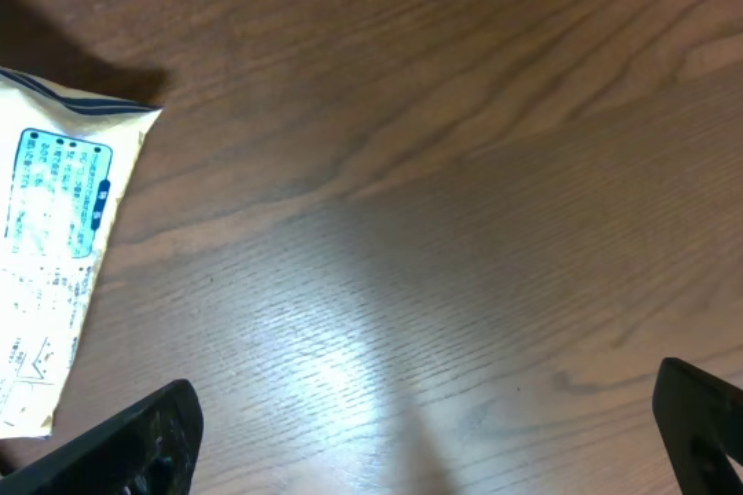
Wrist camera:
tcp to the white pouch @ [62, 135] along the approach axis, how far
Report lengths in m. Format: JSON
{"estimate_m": 0.125}

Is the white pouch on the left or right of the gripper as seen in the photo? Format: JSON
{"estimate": "left"}

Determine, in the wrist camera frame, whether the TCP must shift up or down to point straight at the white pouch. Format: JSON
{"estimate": "up"}

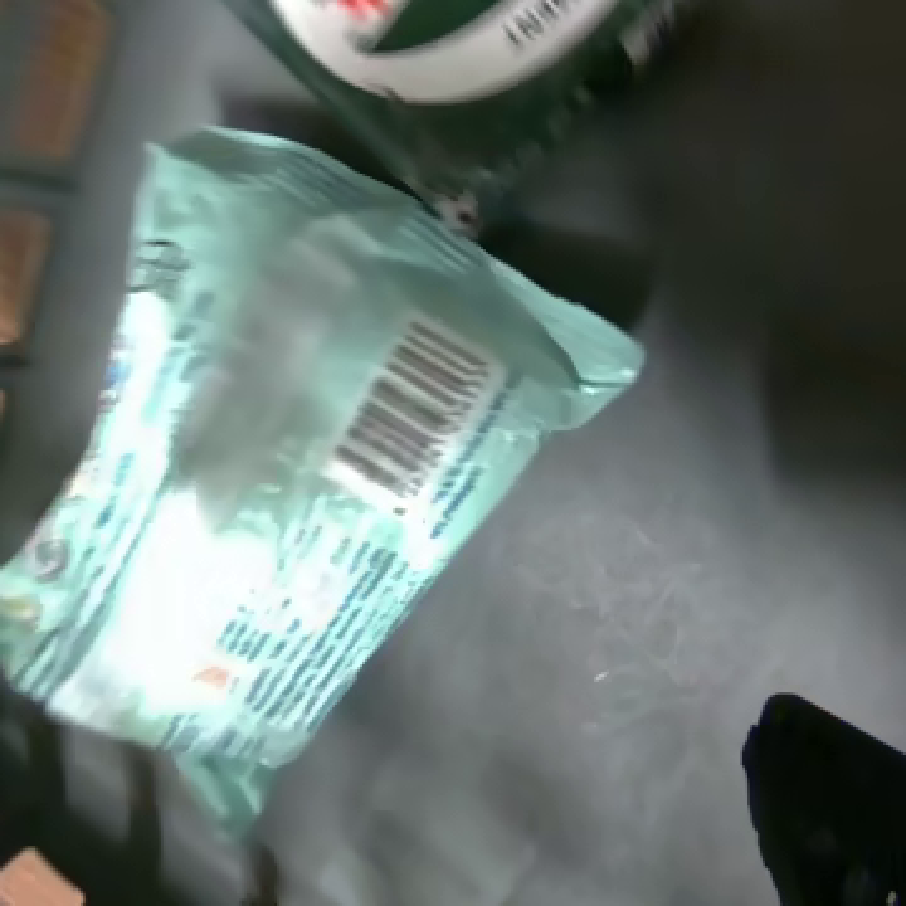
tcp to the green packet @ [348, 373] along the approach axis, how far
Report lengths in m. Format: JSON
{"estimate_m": 0.040}

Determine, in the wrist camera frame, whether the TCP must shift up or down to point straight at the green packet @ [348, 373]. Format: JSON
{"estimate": "up"}

